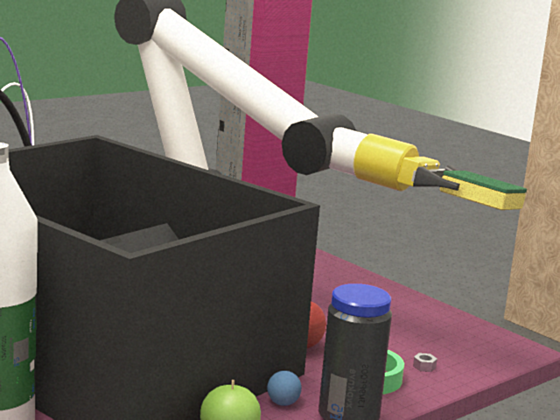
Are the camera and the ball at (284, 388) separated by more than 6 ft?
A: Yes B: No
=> B
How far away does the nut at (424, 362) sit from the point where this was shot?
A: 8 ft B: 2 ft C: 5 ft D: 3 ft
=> C
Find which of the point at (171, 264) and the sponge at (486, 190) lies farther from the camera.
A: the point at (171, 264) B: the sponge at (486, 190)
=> B
